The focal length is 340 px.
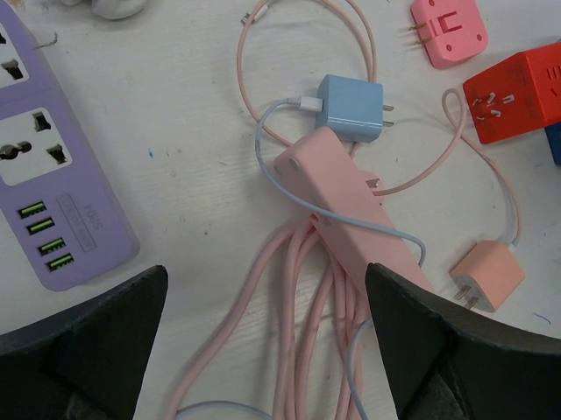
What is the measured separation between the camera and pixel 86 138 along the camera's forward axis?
0.208 metres

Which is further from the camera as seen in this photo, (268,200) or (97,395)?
(268,200)

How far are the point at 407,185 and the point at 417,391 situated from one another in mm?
205

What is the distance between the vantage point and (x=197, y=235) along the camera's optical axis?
22.9 centimetres

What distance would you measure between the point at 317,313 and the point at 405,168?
137 millimetres

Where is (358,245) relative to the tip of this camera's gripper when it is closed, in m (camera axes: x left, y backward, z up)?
(-0.049, -0.042, 0.006)

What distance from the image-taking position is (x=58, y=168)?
0.182m

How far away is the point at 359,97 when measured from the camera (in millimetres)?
240

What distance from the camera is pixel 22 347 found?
6.8 centimetres

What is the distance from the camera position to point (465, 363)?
0.070 meters

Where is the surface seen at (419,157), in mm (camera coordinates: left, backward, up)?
(-111, -285, 46)

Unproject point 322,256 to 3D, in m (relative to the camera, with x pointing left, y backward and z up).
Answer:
(-0.027, -0.254, -0.033)

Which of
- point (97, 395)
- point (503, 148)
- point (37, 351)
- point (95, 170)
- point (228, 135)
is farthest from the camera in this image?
point (503, 148)

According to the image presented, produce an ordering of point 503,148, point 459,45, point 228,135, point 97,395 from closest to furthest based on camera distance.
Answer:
point 97,395, point 228,135, point 459,45, point 503,148

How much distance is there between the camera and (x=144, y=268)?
0.219 meters

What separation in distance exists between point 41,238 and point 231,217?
0.109 meters

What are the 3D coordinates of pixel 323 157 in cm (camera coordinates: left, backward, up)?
(-2.0, -18.3, 2.9)

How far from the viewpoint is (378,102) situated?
242 millimetres

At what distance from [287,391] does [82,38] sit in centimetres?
26.9

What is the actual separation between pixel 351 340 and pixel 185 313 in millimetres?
114

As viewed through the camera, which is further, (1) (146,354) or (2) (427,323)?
(1) (146,354)

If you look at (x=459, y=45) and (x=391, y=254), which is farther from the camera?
(x=459, y=45)

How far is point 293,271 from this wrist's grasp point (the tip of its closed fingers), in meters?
0.083

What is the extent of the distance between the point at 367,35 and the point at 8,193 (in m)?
0.271

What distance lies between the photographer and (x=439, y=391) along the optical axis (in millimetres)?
82

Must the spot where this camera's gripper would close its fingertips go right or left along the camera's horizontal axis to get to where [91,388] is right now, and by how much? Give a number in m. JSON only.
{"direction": "left", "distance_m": 0.042}

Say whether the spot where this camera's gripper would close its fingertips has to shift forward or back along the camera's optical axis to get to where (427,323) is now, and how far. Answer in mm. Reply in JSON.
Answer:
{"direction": "back", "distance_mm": 60}
